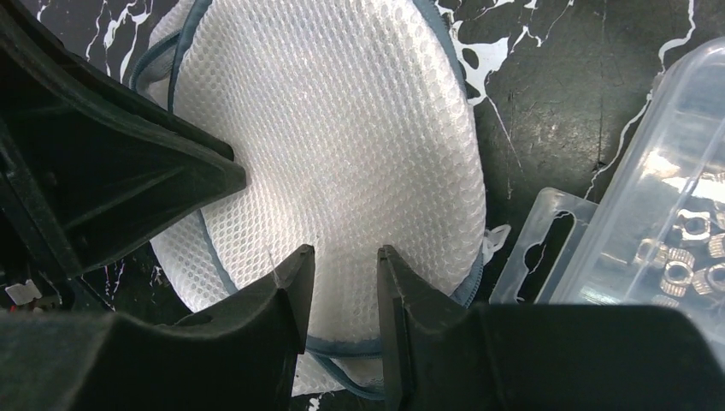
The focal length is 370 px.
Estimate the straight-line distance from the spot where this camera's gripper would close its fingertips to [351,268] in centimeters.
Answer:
1.0

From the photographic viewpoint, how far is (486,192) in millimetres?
151

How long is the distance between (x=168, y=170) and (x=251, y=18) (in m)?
0.070

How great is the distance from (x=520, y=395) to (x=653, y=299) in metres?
0.123

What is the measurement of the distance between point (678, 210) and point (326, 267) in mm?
122

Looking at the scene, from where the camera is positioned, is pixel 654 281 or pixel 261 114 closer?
pixel 654 281

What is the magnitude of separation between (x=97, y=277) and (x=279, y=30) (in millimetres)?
253

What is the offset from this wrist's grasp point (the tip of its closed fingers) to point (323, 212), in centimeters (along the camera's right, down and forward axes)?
(-1.0, -1.6, 1.5)

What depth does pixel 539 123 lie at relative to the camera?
5.55 inches

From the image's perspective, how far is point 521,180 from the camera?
14.5 centimetres

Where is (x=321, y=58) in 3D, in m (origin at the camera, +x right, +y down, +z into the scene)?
(-0.016, -0.055, 0.136)

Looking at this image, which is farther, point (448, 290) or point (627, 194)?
point (448, 290)

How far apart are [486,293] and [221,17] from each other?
0.157 meters

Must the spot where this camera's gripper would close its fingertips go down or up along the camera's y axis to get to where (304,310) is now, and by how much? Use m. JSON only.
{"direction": "down", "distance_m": 0.018}

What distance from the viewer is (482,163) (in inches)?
5.94

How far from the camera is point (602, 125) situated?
0.432 feet

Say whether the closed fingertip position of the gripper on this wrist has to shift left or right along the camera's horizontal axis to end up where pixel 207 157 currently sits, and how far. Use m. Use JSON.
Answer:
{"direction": "left", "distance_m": 0.060}

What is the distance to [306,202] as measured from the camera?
16.9cm

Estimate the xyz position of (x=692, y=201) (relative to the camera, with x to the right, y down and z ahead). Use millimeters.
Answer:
(105, -2, 117)

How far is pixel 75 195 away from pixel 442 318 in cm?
13.7

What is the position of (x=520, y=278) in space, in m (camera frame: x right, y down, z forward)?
(0.048, 0.021, 0.114)

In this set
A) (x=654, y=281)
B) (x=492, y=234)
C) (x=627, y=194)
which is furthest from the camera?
(x=492, y=234)

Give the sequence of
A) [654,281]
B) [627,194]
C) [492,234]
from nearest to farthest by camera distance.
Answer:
[627,194]
[654,281]
[492,234]

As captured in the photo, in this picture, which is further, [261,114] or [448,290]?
[261,114]

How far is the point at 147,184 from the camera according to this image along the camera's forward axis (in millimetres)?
148

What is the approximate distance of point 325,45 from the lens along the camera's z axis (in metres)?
0.134

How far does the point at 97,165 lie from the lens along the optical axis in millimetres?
134
